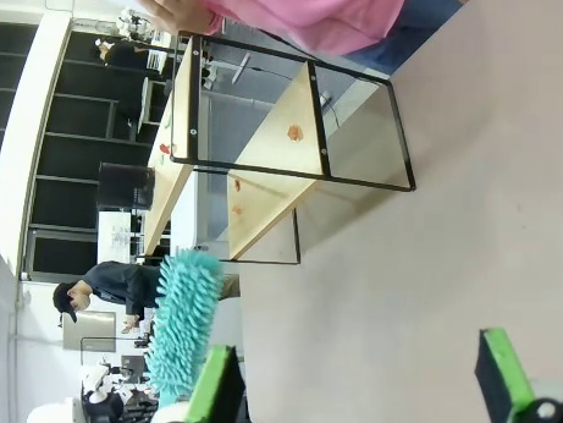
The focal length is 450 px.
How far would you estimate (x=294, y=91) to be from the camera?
641 mm

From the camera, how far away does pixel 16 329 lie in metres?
3.698

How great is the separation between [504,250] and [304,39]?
19.40 inches

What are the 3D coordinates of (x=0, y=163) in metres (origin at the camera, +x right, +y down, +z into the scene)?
(-2.850, -0.505, 3.889)

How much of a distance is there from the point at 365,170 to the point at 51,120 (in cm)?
445.4

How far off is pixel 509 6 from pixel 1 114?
4.829 meters

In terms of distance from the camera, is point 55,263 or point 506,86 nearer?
point 506,86

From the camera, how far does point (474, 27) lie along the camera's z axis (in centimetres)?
54.2

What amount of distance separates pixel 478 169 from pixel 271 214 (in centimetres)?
32.7

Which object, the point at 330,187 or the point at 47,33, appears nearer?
the point at 330,187

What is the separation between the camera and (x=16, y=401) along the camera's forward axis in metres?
3.522

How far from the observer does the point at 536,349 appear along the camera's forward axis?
415mm

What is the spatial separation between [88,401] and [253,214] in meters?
0.452

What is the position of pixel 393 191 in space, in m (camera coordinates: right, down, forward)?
(0.178, -0.033, 0.693)

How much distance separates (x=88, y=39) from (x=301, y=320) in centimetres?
484.0

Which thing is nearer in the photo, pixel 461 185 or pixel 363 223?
pixel 461 185

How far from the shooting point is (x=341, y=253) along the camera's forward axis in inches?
32.98

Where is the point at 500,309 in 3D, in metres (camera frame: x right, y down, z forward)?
(0.256, 0.114, 0.471)

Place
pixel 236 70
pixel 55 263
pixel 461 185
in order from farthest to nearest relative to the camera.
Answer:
pixel 55 263, pixel 236 70, pixel 461 185

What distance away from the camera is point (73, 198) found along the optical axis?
4.216 meters

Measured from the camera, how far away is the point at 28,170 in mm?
3988

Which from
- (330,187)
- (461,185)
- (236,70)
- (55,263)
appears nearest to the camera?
(461,185)

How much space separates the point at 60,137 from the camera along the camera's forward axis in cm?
427.5
